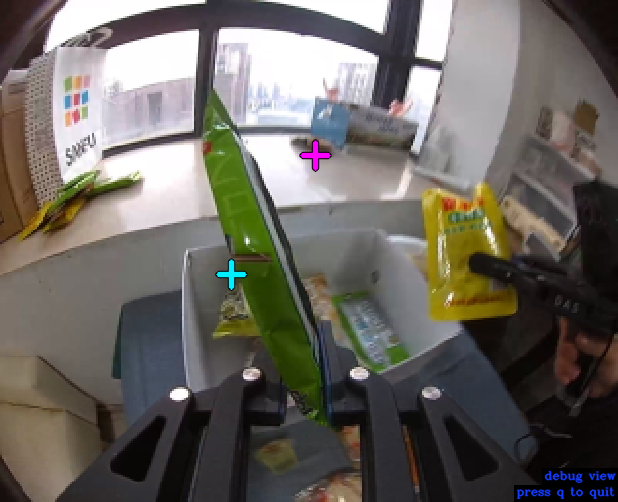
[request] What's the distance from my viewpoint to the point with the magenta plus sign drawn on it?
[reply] Approx. 58.7 centimetres.
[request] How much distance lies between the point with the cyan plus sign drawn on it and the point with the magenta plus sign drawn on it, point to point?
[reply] Approx. 43.4 centimetres.
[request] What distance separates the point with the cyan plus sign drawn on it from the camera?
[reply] Approx. 31.1 centimetres.
